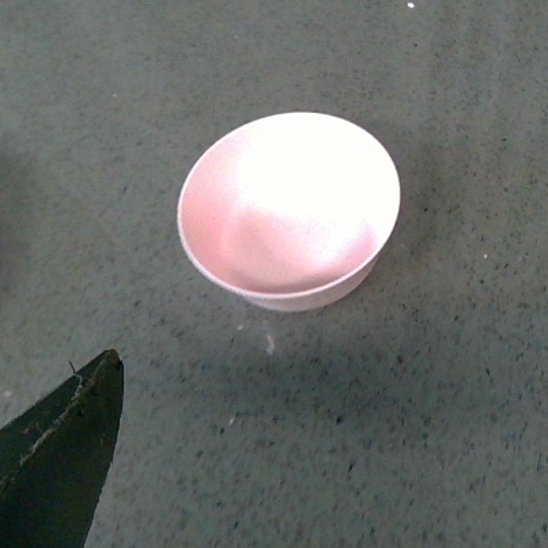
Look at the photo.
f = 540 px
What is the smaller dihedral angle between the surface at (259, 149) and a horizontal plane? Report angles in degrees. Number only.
66
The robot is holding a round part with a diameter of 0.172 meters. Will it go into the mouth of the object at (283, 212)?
Nope.
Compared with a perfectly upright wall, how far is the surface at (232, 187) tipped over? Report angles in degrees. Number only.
26
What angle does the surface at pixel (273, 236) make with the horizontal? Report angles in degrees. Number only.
2
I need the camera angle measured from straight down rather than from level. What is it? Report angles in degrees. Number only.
32
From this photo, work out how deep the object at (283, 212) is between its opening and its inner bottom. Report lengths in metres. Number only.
0.042
